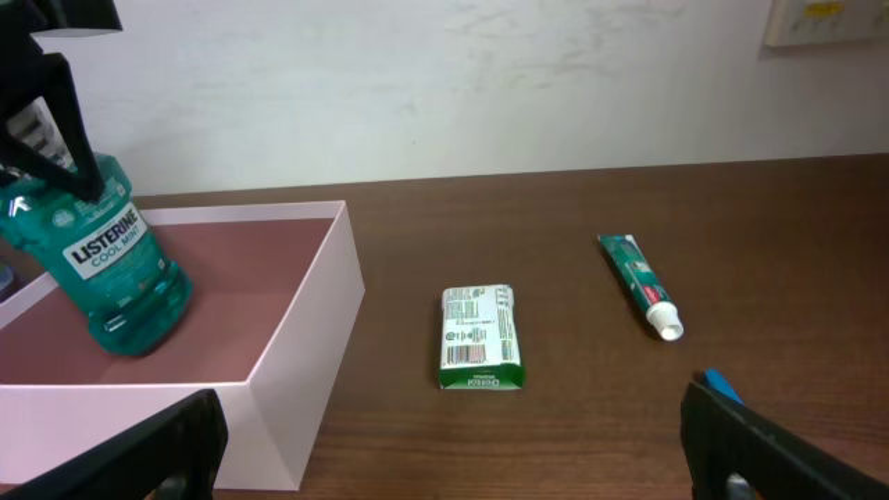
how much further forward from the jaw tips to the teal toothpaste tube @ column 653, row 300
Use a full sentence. Along the tool axis, the teal toothpaste tube @ column 653, row 300 sits beyond the tool tip by 222 millimeters.
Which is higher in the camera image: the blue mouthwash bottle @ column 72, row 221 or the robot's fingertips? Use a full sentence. In the camera image, the blue mouthwash bottle @ column 72, row 221 appears higher than the robot's fingertips.
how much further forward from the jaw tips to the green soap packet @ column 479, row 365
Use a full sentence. Along the tool axis, the green soap packet @ column 479, row 365 sits beyond the tool tip by 162 millimeters.
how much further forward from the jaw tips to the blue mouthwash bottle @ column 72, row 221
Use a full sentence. Along the tool axis, the blue mouthwash bottle @ column 72, row 221 sits beyond the tool tip by 187 millimeters.
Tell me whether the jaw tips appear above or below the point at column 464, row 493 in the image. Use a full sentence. In the image, the jaw tips are above the point at column 464, row 493.
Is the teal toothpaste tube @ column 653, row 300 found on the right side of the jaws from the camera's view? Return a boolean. True
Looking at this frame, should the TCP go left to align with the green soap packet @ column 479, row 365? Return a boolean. False
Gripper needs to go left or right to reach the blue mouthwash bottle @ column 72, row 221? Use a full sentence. In this image, the blue mouthwash bottle @ column 72, row 221 sits on the gripper's left.
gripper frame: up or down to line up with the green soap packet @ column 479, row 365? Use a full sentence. In the end effector's frame, pointing straight at the green soap packet @ column 479, row 365 requires the gripper to move down.
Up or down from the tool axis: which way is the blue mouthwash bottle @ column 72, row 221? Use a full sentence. In the tool frame, pointing straight at the blue mouthwash bottle @ column 72, row 221 requires the gripper to move down.
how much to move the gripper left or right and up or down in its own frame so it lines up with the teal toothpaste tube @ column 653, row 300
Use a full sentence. To line the gripper up with the teal toothpaste tube @ column 653, row 300 in its own frame, it should move 160 millimeters right and 106 millimeters down.
